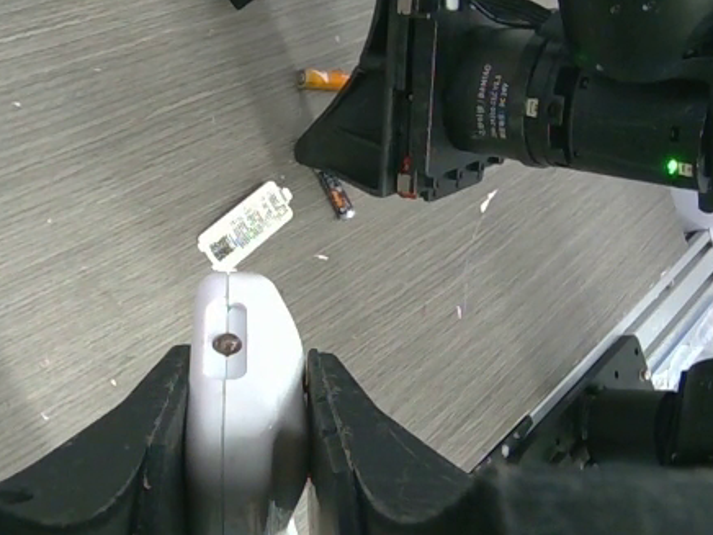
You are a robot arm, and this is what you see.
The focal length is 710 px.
Operator: Report the depth value at point (344, 519).
[A] 7 centimeters [B] 14 centimeters
Robot: A
Operator: Report the depth value at point (157, 18).
[A] 17 centimeters [B] 35 centimeters [C] 8 centimeters
Robot: B
Operator: Report the depth value at the remote control seen at (241, 310).
[A] 8 centimeters [B] 13 centimeters
Robot: B
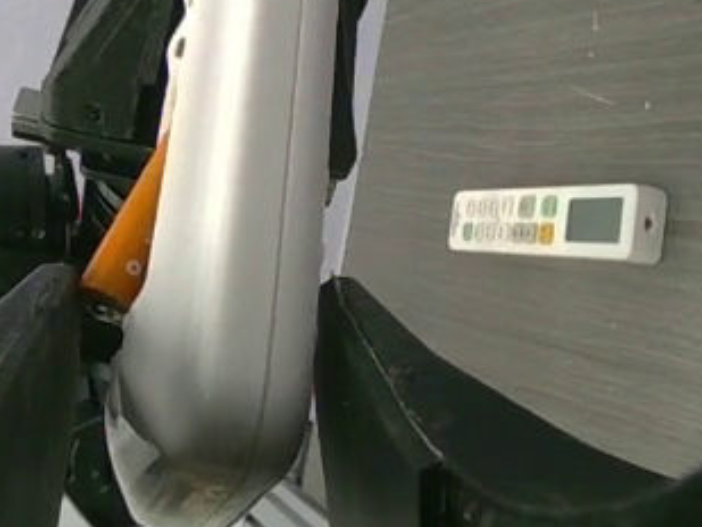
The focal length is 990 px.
Operator: Report the depth value at the remote control seen at (246, 94).
[A] 13 centimeters [B] 7 centimeters
Robot: A
Operator: Report the depth value at point (37, 135).
[A] 44 centimeters [B] 12 centimeters [C] 23 centimeters [D] 86 centimeters
Robot: C
Operator: Report the depth value at the orange battery seen at (128, 235).
[A] 14 centimeters [B] 27 centimeters [C] 92 centimeters [D] 49 centimeters
Robot: A
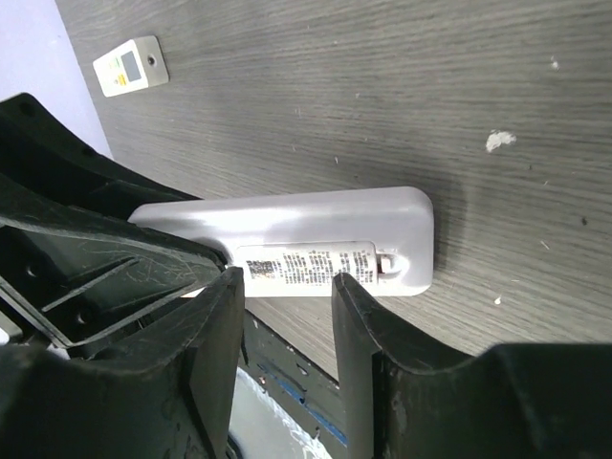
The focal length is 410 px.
Operator: Report the depth value at the display seen at (130, 65).
[A] 33 centimeters [B] 15 centimeters
Robot: A
Operator: Report the depth value at point (208, 390).
[A] 5 centimeters [B] 9 centimeters
Robot: B
Operator: Report the depth value at point (344, 145).
[A] 19 centimeters [B] 9 centimeters
Robot: A
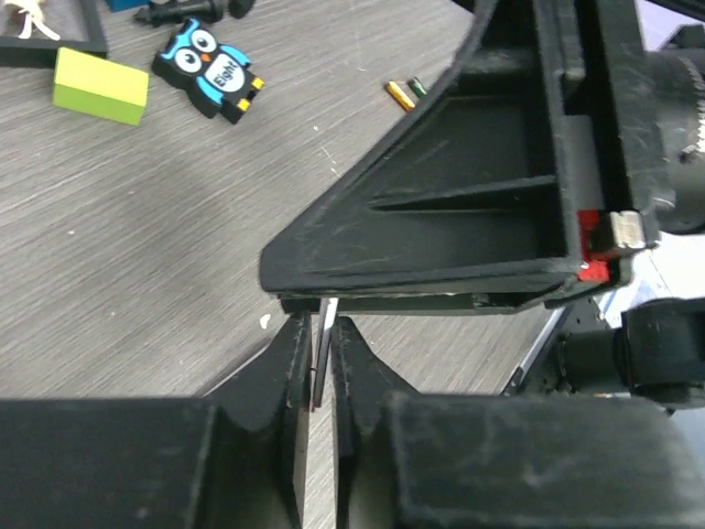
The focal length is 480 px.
Operator: Report the depth value at the green block seen at (100, 87).
[A] 28 centimeters [B] 57 centimeters [C] 120 centimeters
Robot: A
Operator: Report the depth value at the thin white plate seen at (327, 314).
[A] 26 centimeters [B] 50 centimeters [C] 14 centimeters
Robot: C
Operator: Report the depth value at the owl toy seen at (212, 68).
[A] 4 centimeters [B] 17 centimeters [C] 9 centimeters [D] 33 centimeters
Robot: D
